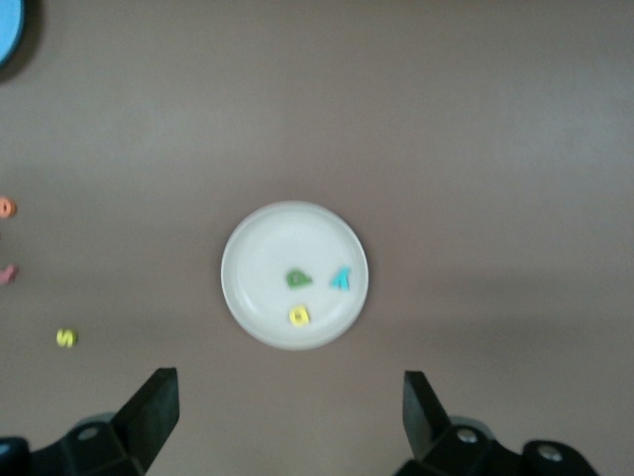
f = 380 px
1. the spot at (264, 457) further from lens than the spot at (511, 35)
yes
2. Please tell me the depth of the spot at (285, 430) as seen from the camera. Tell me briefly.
22.5 inches, roughly.
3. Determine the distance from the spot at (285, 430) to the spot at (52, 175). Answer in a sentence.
They're about 19.6 inches apart.
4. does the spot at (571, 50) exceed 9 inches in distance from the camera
yes
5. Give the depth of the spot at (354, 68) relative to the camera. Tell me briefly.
About 19.7 inches.
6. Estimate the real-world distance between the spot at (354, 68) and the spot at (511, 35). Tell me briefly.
Looks like 8.1 inches.
